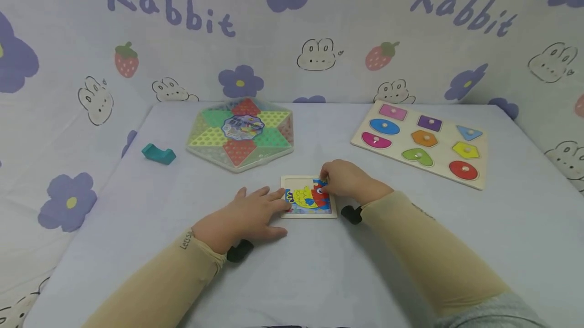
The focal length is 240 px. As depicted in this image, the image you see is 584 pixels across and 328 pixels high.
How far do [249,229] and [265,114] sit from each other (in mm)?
376

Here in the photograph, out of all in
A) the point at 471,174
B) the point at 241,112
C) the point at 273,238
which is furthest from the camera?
the point at 241,112

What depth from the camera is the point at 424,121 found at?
2.118 feet

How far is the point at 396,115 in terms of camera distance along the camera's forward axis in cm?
65.8

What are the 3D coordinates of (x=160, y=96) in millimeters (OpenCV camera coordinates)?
(-365, -214, 686)

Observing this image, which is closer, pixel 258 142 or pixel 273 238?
pixel 273 238

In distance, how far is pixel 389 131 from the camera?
0.614 m

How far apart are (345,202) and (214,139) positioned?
0.345 m

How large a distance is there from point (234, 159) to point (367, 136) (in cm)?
33.4

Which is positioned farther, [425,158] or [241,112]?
[241,112]

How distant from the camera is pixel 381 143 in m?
0.588

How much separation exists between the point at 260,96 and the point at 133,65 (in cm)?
31.9

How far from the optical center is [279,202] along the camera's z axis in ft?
1.419

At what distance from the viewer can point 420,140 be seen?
0.596 m

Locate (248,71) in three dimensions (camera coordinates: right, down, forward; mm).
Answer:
(-103, -269, 624)

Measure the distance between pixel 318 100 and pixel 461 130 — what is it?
39.0cm

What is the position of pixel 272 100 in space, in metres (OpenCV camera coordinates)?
(-0.043, -0.200, 0.682)

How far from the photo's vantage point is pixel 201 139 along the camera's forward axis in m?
0.578

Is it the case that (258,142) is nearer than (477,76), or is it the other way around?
(258,142)

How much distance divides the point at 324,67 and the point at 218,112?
0.309m

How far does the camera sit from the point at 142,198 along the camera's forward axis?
479mm

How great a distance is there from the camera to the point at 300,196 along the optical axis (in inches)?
19.14

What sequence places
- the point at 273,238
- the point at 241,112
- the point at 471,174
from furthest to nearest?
the point at 241,112, the point at 471,174, the point at 273,238
